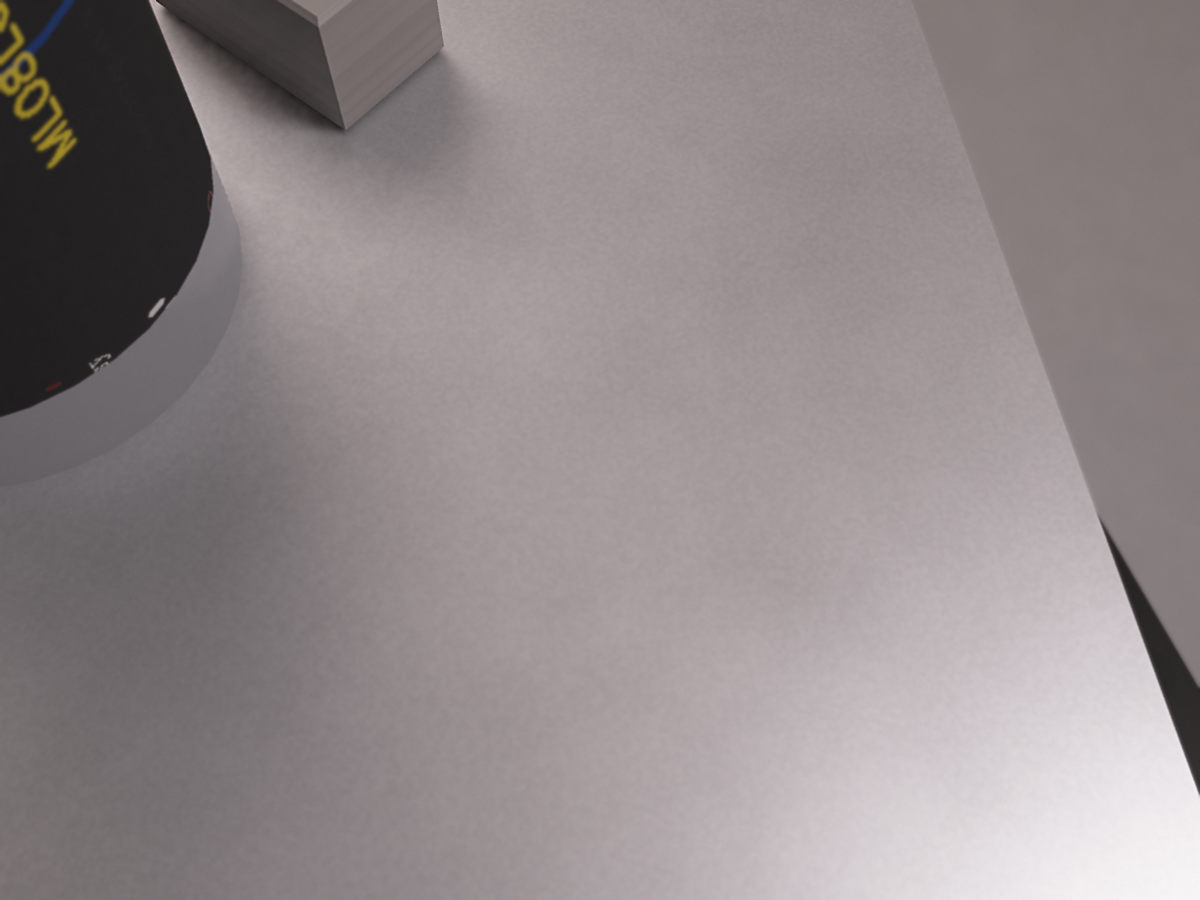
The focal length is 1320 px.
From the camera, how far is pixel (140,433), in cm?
16.6

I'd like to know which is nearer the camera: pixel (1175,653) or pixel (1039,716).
pixel (1039,716)

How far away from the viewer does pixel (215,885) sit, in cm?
14.0

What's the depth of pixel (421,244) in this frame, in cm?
17.9

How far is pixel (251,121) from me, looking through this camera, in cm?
19.0

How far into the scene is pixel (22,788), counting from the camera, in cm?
14.5

